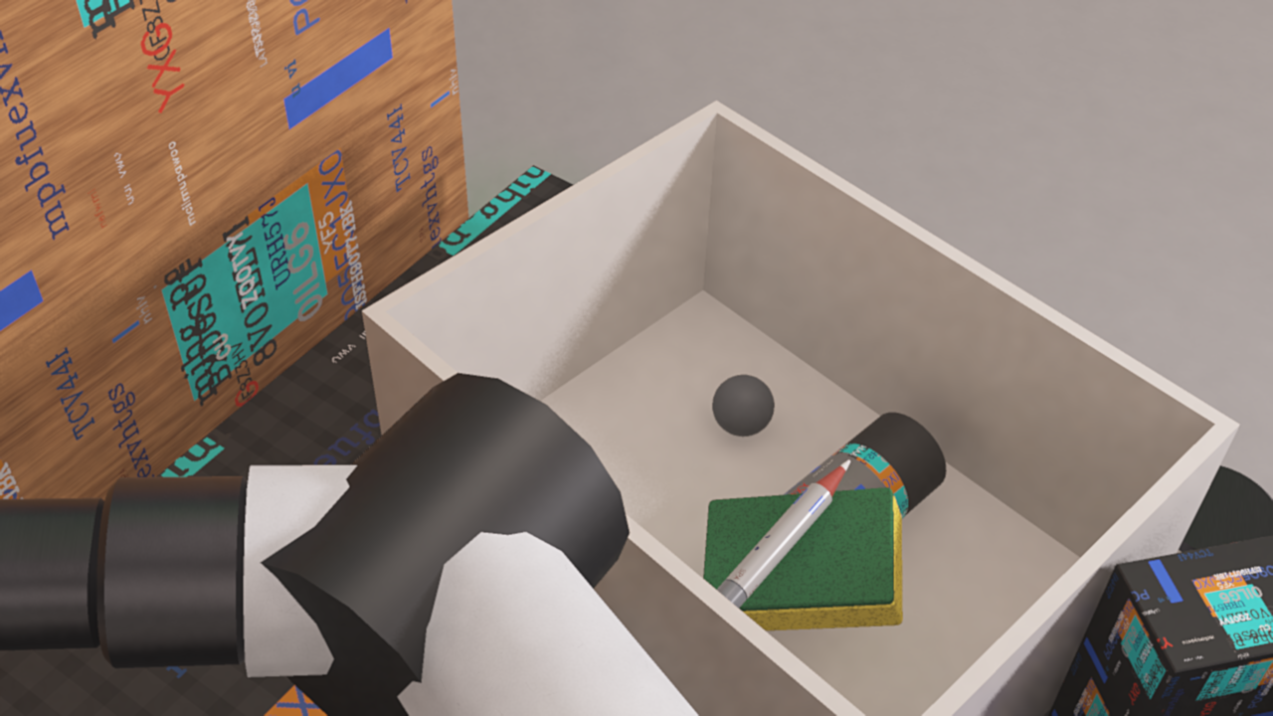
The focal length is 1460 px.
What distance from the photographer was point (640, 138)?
244.2cm

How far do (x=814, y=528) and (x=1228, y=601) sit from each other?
0.730 feet

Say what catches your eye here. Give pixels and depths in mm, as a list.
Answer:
- sponge (820, 564): 821 mm

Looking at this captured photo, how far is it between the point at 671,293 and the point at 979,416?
251 millimetres

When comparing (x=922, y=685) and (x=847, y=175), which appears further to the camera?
(x=847, y=175)

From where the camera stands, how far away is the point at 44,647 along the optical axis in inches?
20.63

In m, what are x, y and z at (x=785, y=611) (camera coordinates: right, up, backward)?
(0.083, -0.142, -0.820)

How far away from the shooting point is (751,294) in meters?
1.070

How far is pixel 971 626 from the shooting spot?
91.1cm

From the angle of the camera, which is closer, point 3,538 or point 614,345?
point 3,538

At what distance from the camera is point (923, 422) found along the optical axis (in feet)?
3.272

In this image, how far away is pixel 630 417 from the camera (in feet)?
3.356

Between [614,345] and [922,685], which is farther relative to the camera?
[614,345]

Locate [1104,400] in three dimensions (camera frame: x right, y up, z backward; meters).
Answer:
(0.276, -0.025, -0.862)

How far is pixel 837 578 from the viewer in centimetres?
81.3

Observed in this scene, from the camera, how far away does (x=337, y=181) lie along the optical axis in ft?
3.772

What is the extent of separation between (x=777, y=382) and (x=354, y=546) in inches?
22.85

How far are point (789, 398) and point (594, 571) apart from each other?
1.632 feet
